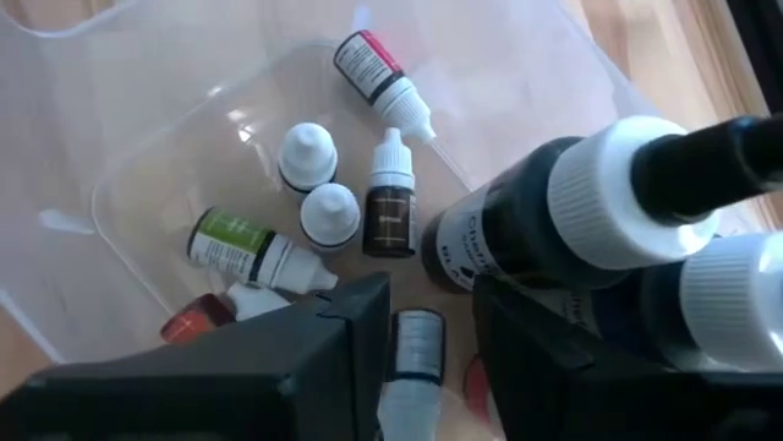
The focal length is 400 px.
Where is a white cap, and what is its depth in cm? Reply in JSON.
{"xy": [618, 239], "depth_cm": 6.1}
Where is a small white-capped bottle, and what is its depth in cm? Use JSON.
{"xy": [330, 213], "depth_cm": 12.6}
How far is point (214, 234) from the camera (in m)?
0.127
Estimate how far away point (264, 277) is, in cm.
12.9
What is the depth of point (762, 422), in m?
0.036
